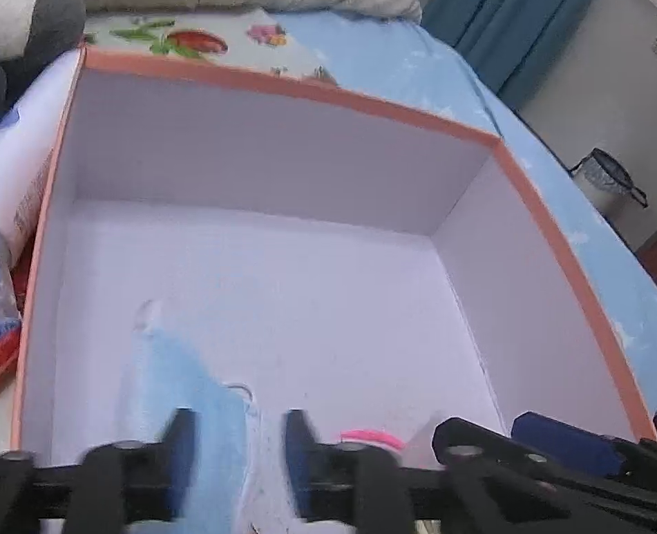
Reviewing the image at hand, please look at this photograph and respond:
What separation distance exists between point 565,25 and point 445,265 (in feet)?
6.494

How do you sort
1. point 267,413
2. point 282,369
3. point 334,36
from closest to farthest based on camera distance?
1. point 267,413
2. point 282,369
3. point 334,36

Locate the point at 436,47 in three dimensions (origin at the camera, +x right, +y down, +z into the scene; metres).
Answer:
(0.197, -0.376, 0.824)

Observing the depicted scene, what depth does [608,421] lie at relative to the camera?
0.884 ft

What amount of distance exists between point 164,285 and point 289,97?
0.142 m

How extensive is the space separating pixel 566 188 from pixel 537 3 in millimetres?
1602

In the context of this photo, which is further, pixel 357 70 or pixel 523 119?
pixel 523 119

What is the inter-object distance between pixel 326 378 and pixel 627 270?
532 mm

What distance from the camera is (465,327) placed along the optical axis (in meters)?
0.401

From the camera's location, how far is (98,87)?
0.262m

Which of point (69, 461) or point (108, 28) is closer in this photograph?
point (69, 461)

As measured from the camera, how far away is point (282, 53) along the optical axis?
1.887 feet

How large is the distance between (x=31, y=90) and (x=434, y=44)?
0.705m

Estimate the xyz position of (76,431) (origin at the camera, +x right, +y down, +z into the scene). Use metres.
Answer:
(-0.126, 0.083, 0.230)

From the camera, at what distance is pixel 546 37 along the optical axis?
1916mm

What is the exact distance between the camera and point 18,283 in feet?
0.890

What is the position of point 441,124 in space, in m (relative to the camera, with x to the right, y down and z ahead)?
(0.083, -0.103, 0.358)

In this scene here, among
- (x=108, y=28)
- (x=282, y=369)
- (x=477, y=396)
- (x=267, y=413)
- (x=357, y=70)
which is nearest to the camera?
(x=267, y=413)

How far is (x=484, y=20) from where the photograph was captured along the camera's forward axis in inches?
80.34

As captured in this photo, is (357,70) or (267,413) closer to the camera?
(267,413)

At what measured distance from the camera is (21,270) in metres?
0.276

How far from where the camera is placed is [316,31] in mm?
654

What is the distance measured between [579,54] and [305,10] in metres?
1.775
